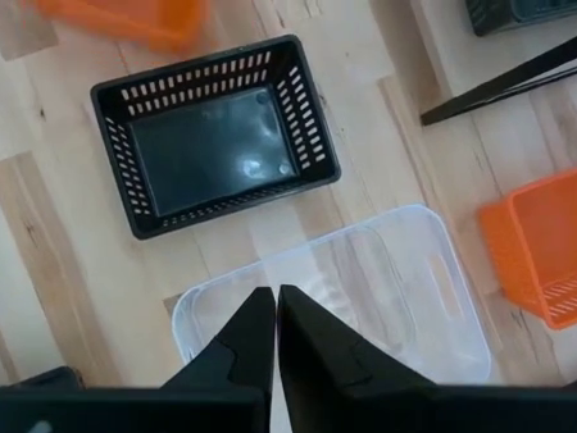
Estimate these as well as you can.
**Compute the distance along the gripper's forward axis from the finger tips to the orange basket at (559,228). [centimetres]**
Approximately 26.0 cm.

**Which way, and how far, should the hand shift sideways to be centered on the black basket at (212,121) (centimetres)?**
Something like 3.1 cm left.

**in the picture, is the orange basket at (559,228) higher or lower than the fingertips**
The orange basket at (559,228) is higher in the picture.

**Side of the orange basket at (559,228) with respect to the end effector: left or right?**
The answer is right.

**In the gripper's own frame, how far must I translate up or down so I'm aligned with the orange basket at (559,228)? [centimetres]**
Move 7.4 cm down.

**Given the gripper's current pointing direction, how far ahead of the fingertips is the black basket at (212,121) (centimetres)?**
Something like 26.5 cm.

